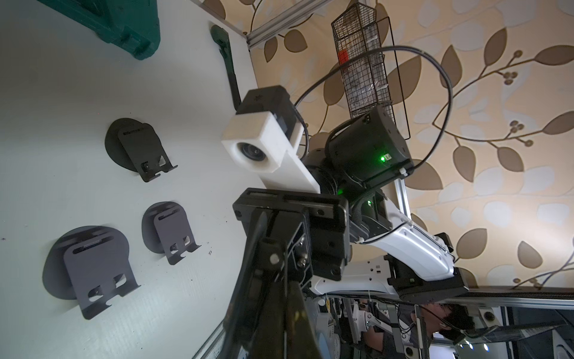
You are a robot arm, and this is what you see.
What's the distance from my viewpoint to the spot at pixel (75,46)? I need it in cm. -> Estimated at 28.8 centimetres.
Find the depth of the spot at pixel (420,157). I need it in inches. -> About 26.2 inches from the camera.
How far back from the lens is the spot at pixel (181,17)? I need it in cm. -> I'd estimate 47.8 centimetres.
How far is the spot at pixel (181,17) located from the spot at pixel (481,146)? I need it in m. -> I get 0.885 metres.
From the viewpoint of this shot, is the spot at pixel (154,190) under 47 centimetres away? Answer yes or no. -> Yes.
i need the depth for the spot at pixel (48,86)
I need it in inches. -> Maybe 10.1 inches.
